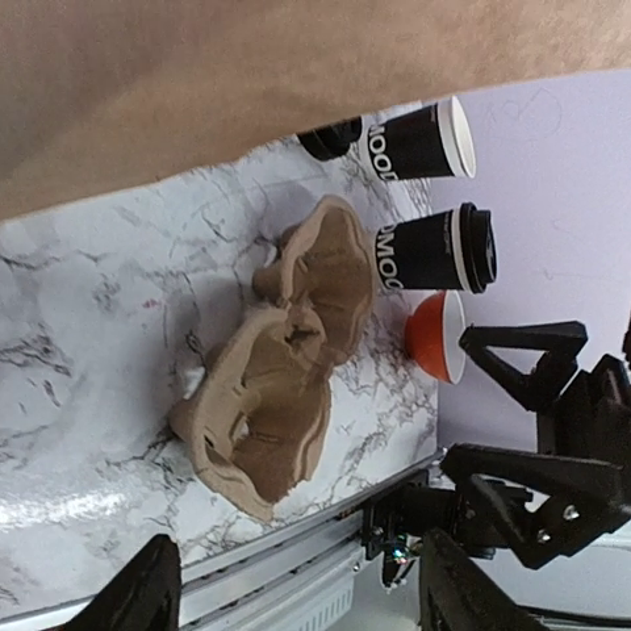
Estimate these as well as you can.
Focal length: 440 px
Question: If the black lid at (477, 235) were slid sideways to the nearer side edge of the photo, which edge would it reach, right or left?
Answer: right

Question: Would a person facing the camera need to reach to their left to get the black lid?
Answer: yes

